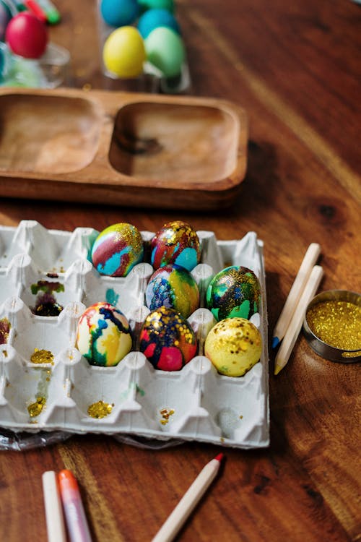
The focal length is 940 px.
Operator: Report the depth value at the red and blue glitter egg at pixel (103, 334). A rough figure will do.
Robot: 723 millimeters
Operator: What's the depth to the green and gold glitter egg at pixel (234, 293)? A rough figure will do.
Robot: 757 millimeters
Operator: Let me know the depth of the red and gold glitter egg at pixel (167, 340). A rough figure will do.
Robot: 723 millimeters
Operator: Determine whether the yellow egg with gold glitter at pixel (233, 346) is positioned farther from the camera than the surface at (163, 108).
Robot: no
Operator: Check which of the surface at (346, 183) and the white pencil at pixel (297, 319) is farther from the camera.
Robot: the surface at (346, 183)
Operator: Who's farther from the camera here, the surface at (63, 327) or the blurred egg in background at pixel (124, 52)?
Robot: the blurred egg in background at pixel (124, 52)
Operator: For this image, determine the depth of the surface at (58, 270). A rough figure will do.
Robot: 830 millimeters
